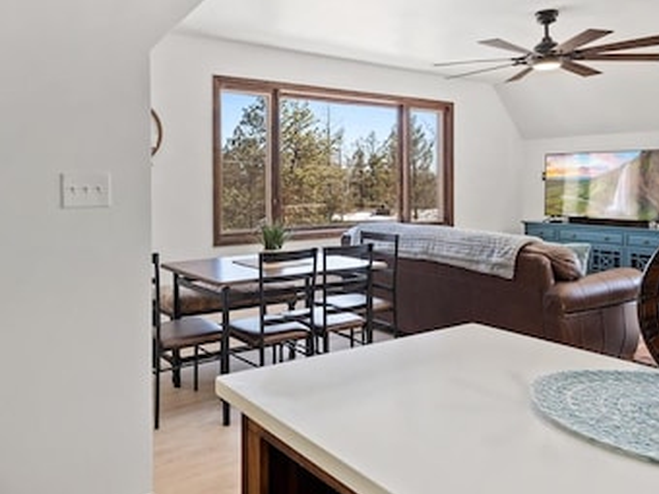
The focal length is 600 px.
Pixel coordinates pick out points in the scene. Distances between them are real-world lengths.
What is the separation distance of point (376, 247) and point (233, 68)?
1910mm

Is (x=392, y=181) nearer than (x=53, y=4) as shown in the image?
No

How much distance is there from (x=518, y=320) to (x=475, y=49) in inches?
106

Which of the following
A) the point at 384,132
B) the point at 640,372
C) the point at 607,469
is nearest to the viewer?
the point at 607,469

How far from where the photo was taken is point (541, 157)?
7.45 meters

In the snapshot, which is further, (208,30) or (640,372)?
(208,30)

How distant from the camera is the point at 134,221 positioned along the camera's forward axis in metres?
2.04

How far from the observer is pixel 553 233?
7.05 metres

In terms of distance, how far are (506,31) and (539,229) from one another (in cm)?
304

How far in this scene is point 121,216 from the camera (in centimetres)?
201

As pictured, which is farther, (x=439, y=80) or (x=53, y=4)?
(x=439, y=80)

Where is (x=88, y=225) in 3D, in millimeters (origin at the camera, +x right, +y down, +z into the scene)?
(-820, -73, 1941)

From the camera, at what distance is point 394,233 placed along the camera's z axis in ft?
14.1

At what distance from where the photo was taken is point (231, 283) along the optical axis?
120 inches

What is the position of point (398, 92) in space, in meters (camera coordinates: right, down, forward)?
(0.69, -1.62, 6.15)

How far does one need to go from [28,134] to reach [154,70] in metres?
2.77

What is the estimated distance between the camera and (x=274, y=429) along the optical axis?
925 mm

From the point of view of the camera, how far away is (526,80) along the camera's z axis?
670cm

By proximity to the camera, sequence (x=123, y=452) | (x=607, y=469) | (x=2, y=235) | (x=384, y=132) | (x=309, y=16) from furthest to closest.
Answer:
(x=384, y=132) → (x=309, y=16) → (x=123, y=452) → (x=2, y=235) → (x=607, y=469)

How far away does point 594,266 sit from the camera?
6675 millimetres

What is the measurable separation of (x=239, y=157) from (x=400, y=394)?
418 cm

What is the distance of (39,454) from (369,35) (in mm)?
3889

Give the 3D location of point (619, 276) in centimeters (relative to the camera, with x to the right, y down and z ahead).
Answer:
(173, 16, 385)
